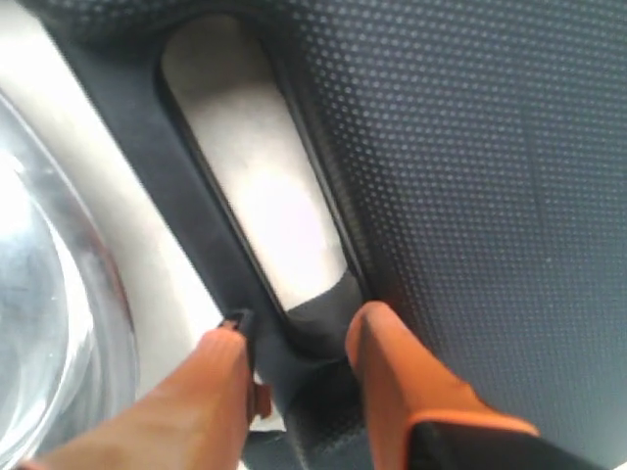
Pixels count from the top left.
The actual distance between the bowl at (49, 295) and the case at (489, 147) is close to 12.8 cm.
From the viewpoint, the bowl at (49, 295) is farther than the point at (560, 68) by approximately 2.1 cm.
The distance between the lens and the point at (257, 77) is 12.7 cm.
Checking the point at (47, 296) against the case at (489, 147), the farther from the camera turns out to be the point at (47, 296).
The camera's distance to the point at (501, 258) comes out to 13.2 cm.
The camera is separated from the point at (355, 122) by 11.4 cm.
